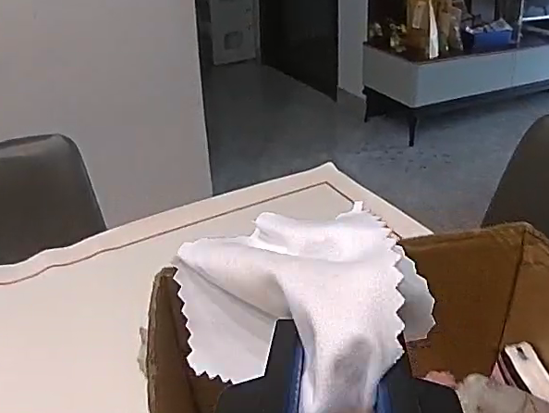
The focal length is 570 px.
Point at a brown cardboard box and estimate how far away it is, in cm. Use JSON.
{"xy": [499, 283], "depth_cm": 35.9}
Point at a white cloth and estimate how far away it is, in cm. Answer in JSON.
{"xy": [340, 275], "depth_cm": 12.9}
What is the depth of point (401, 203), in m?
2.113
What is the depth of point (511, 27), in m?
2.692
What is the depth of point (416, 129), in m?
2.633
